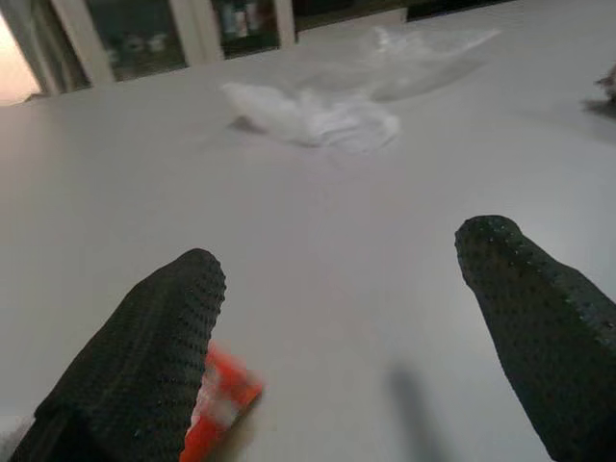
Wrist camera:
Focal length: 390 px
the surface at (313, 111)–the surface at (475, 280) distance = 31 centimetres.
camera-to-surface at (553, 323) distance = 7 centimetres.
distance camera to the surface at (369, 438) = 15 centimetres.
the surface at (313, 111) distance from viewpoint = 37 centimetres.
